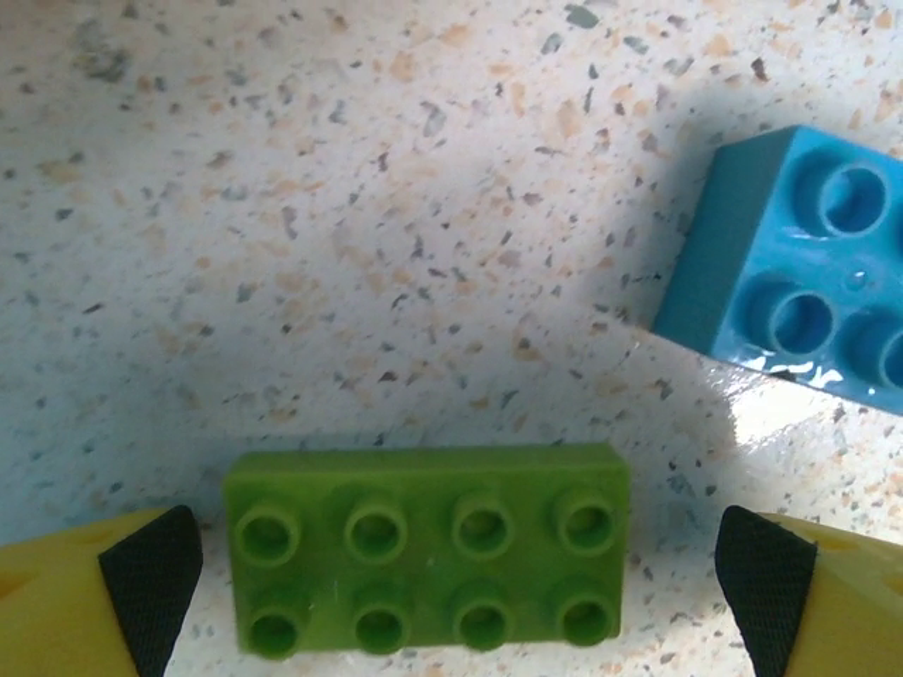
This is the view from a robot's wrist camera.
Q: In a photo editor, should I drag the lime lego at <423, 566> right or left to bring it horizontally closer to the blue brick at <792, 268>?
A: Right
Q: Moving a pointer rightward across the image, is the blue brick at <792, 268> reached after the lime lego at <423, 566>?
A: Yes
Q: If your eyes travel down the frame, which of the lime lego at <423, 566> or the blue brick at <792, 268> is the final one they meet?
A: The lime lego
Q: If y coordinates were measured upward from the bottom edge of the photo, which of the lime lego at <423, 566> or the blue brick at <792, 268> would have the larger y?
A: The blue brick
